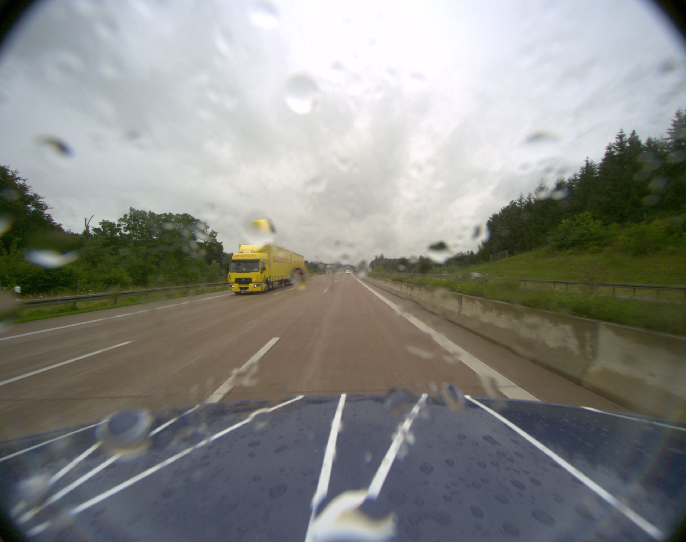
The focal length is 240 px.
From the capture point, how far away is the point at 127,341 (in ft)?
20.8

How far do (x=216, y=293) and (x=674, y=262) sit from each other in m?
41.3

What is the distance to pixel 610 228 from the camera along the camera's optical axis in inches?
1314

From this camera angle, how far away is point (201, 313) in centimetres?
1050

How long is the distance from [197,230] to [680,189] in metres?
81.9

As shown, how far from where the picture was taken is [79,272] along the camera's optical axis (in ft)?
81.3

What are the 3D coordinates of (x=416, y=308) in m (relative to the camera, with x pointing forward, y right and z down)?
(10.30, 3.08, 1.47)

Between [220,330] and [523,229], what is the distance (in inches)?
2519

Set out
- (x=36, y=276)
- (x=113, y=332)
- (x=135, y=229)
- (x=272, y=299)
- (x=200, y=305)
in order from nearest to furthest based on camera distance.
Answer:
(x=113, y=332)
(x=200, y=305)
(x=272, y=299)
(x=36, y=276)
(x=135, y=229)

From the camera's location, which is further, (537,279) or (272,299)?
(537,279)

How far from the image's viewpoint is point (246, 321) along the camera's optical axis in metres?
8.35

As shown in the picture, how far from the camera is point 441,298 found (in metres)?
7.86

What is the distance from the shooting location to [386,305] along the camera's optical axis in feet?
36.9

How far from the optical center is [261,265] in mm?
17990

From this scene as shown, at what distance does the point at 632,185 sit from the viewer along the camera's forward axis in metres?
35.3

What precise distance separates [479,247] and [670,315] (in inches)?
3110

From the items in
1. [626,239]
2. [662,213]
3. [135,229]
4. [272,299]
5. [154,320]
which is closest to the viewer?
[154,320]

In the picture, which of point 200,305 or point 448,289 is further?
point 200,305

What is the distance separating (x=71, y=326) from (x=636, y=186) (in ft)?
198

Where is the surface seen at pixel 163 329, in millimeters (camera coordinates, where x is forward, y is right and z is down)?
(7612, -5699, 1752)

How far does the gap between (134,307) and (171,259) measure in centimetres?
3417

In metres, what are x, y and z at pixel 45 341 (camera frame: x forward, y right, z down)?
(6.65, -8.26, 1.87)
